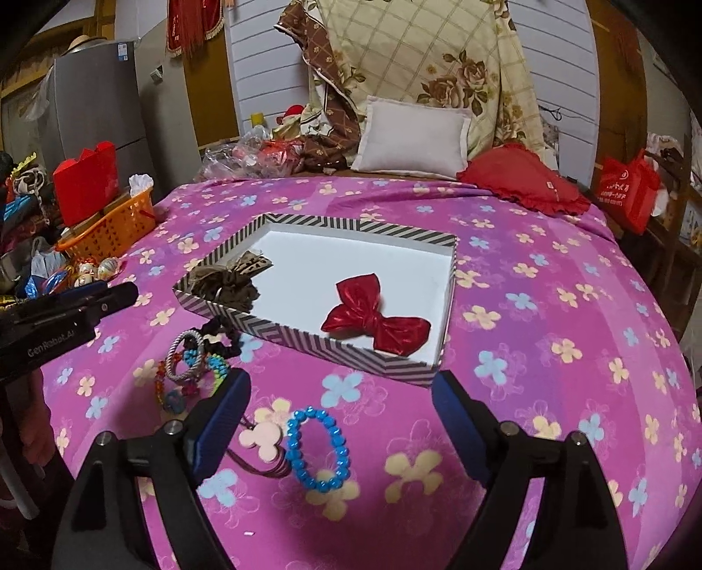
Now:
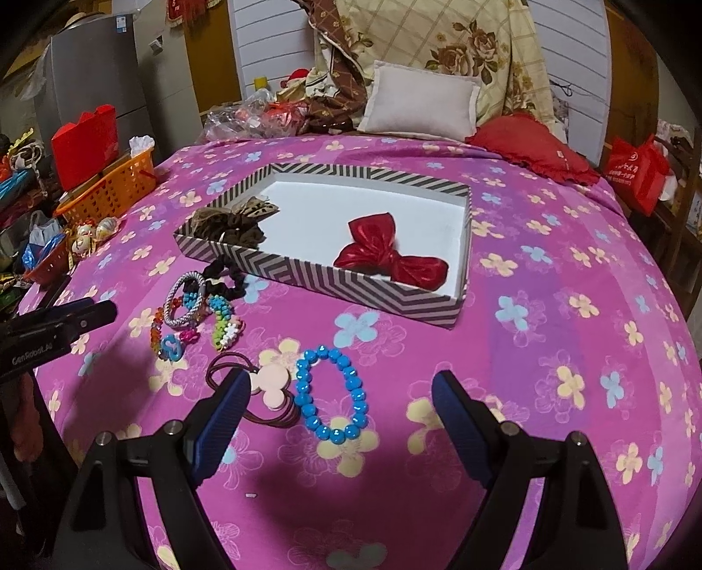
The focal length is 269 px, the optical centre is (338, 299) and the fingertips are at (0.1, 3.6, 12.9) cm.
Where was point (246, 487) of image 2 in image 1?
[244, 526]
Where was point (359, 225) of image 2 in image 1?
[346, 287]
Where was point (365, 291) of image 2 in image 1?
[349, 357]
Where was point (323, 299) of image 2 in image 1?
[312, 360]
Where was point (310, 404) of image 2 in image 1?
[299, 458]
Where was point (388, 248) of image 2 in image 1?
[372, 310]
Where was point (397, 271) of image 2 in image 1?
[380, 335]
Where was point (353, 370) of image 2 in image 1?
[338, 429]
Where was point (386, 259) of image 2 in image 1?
[370, 322]
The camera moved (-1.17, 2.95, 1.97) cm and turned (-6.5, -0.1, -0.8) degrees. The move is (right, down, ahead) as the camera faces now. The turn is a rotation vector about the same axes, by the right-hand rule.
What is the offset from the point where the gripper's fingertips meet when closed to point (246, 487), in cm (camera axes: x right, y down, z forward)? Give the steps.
Match in image 1: (244, 526)
Lens distortion: too large to triangulate
Depth ~ 13.2 cm
Right of the camera ~ -5.8 cm
Down from the camera ~ 11.8 cm
From the fingertips = (right, down, depth) - fingertips = (-5.8, 11.8, 13.2) - (0.1, 3.6, 12.9) = (-5.9, 8.2, 0.3) cm
Between the fingers? no
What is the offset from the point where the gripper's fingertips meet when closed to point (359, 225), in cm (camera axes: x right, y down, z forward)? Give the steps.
Match in image 1: (346, 287)
Lens distortion: too large to triangulate
Depth ~ 26.2 cm
Right of the camera ~ 2.1 cm
Down from the camera ~ -7.5 cm
From the fingertips = (right, down, depth) - fingertips = (2.1, -7.5, 26.2) - (0.1, 3.6, 12.9) = (2.0, -11.1, 13.3) cm
Between the fingers? no
